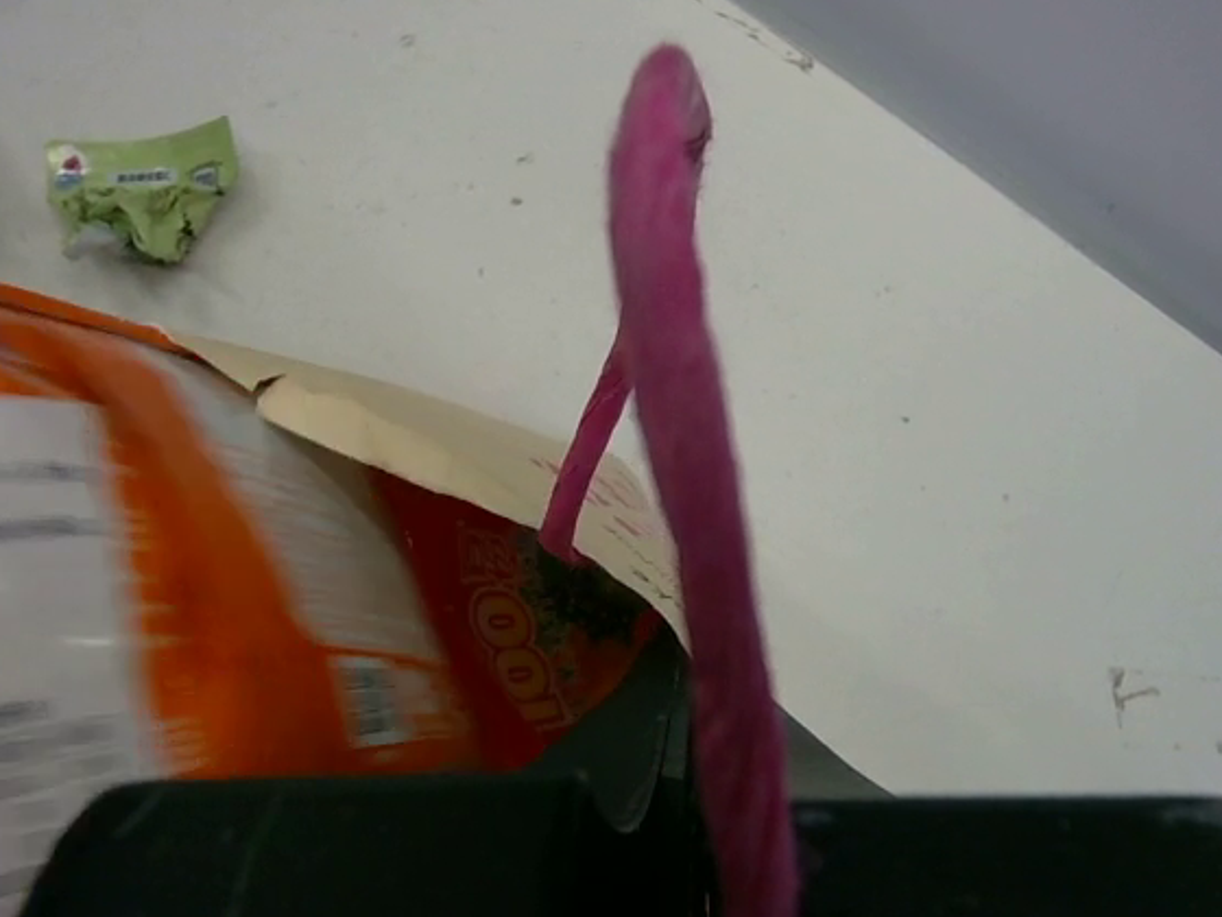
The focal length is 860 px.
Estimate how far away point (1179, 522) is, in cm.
53.7
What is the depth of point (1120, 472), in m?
0.533
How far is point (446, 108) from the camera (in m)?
0.459
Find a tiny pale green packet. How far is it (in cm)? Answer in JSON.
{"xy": [145, 184], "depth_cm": 39.7}
